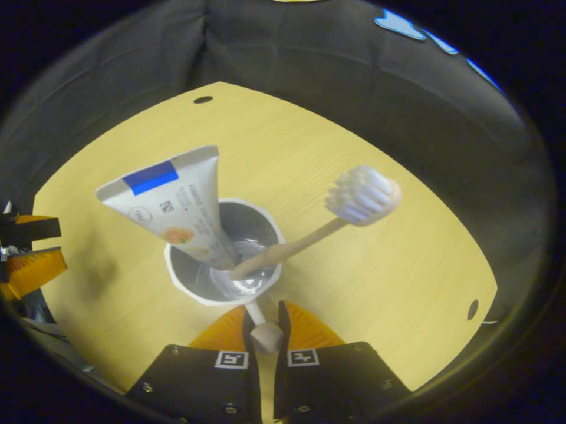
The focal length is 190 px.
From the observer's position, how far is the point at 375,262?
0.22 metres

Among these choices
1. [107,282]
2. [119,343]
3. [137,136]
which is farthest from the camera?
[137,136]

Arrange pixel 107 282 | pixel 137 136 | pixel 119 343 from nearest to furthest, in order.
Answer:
pixel 119 343
pixel 107 282
pixel 137 136

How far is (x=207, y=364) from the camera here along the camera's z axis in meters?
0.05

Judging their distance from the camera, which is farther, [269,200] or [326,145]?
[326,145]

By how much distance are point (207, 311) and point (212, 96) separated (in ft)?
1.78

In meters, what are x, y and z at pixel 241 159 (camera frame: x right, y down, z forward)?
(-0.063, -0.096, 0.293)

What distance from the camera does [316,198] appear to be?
0.27m

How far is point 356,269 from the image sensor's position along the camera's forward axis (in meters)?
0.21

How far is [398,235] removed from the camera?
0.24m

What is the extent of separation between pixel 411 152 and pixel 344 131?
174 millimetres

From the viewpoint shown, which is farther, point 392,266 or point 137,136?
point 137,136

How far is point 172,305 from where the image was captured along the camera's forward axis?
6.52 inches

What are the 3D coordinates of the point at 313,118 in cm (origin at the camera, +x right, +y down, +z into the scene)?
(7.5, -23.6, 38.5)

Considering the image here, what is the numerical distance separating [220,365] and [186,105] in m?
0.55

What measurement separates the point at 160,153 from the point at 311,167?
263mm

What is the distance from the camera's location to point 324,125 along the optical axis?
1.234 feet

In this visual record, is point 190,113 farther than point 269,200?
Yes

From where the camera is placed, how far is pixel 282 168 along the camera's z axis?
0.956ft

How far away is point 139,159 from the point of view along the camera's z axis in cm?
27.3

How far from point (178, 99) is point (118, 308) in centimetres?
56.5

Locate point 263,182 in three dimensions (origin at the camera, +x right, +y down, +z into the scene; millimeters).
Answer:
(-27, -49, 272)

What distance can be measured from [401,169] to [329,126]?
179mm
